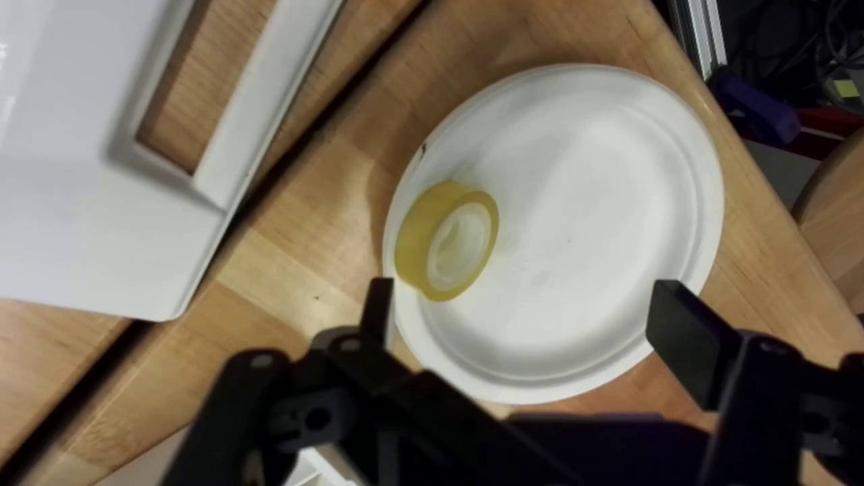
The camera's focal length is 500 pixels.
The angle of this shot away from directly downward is 27 deg.
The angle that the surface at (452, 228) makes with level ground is 36 deg.
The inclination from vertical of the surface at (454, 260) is 62 deg.
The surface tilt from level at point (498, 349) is 36 deg.
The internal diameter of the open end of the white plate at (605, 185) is 14 centimetres.
